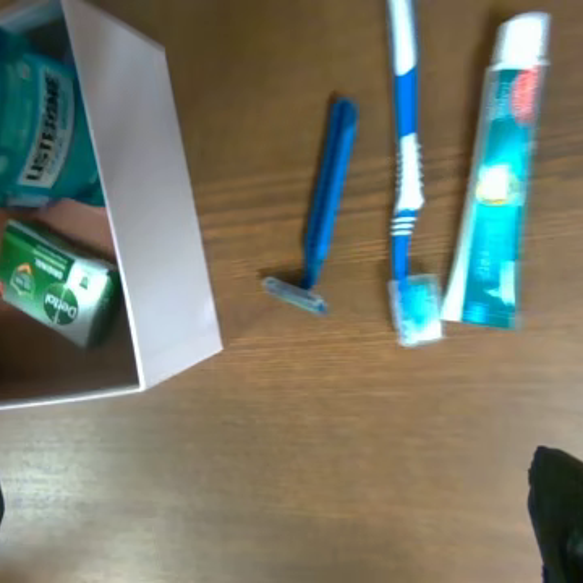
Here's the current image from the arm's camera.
Question: Please say whether the blue razor at pixel column 297, row 293 appears left or right of the blue-and-white toothbrush at pixel column 412, row 289 in the photo.
Answer: left

Question: Moving the gripper 30 centimeters ahead, are its fingertips carried past the blue-and-white toothbrush at pixel column 412, row 289? Answer yes or no.
Answer: yes

Question: moving the gripper 30 centimeters forward: do the fingertips end up past the blue razor at pixel column 297, row 293? Answer yes or no.
Answer: yes

